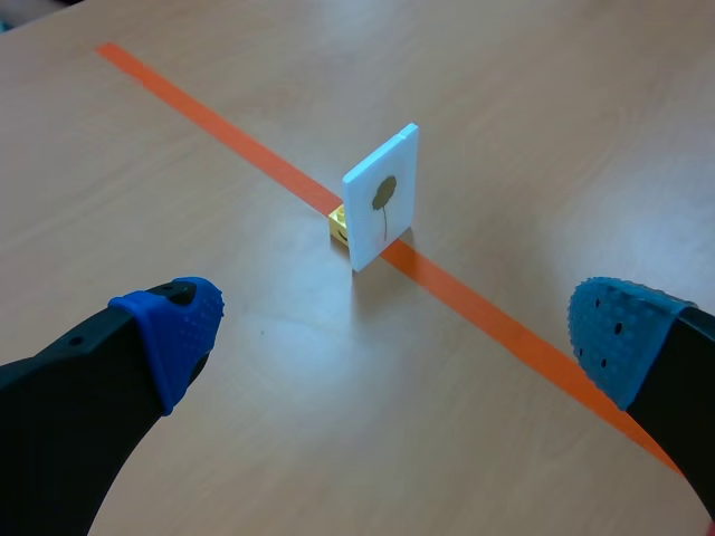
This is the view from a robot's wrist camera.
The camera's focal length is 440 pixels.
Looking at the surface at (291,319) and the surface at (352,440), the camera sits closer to the surface at (352,440).
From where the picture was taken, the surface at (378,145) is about three hundred forty-five millimetres away.
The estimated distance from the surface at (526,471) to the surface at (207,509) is one hundred sixty-two millimetres.
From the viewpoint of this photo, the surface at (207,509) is two hundred fifteen millimetres away.
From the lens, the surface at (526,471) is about two hundred twenty-five millimetres away.
